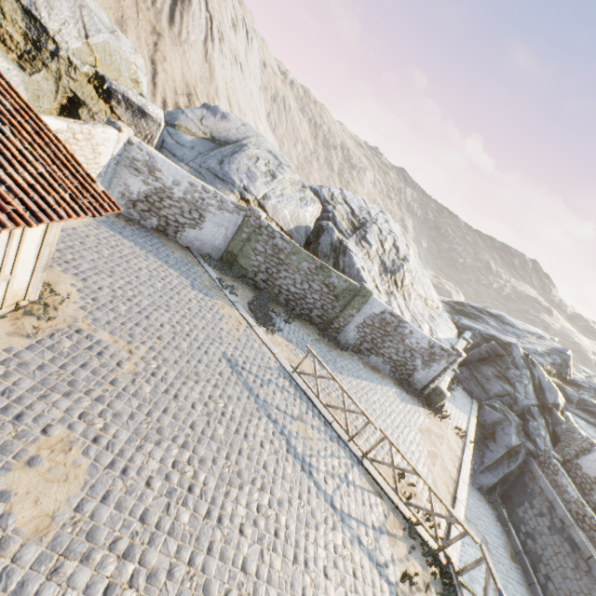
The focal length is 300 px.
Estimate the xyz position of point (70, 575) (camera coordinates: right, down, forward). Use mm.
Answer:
(-3107, 3780, 4066)

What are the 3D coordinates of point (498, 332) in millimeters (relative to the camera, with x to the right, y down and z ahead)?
(18604, 3237, 27625)

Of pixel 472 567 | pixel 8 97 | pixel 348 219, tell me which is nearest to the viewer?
pixel 8 97

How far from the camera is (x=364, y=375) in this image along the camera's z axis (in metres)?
14.2

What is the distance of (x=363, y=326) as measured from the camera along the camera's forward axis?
15.0 m

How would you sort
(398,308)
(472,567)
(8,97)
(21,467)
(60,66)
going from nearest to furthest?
(21,467), (8,97), (472,567), (60,66), (398,308)

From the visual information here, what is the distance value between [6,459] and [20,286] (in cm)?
355

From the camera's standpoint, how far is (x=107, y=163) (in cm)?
1149

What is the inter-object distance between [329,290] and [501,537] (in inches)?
652

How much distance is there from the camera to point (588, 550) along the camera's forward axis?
13.8 m

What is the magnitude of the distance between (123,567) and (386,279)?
19.3m

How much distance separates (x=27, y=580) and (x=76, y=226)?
9756 mm

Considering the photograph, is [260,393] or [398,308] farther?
[398,308]

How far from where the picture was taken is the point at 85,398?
599 cm

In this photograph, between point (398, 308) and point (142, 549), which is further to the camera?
point (398, 308)

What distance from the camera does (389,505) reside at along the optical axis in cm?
856

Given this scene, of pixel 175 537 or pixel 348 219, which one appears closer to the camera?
pixel 175 537

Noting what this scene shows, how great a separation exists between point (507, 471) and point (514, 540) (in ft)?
12.0

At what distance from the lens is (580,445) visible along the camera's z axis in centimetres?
1798

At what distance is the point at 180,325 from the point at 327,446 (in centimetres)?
584

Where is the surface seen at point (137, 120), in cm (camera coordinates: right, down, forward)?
(-669, -739, 1241)

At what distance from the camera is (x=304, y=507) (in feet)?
22.8

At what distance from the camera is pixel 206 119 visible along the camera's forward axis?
54.9 ft
